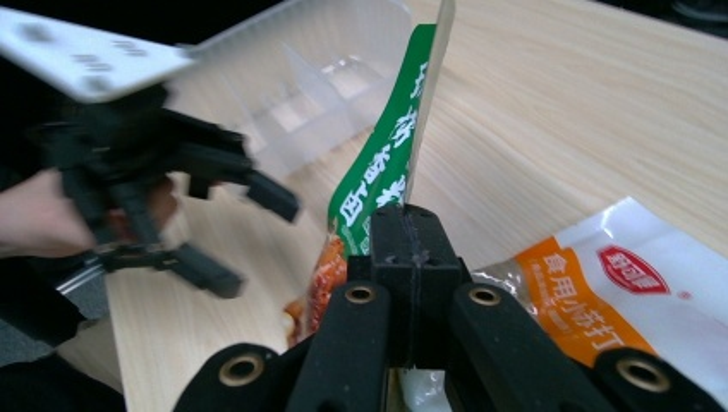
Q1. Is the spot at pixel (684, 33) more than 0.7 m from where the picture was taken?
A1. no

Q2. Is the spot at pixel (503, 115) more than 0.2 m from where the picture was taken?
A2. yes

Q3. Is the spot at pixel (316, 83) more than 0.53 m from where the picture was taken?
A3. no

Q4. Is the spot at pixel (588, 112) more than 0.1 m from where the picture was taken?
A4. yes

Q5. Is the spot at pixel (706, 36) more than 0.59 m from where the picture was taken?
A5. no

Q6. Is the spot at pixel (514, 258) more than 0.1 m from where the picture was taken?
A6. yes

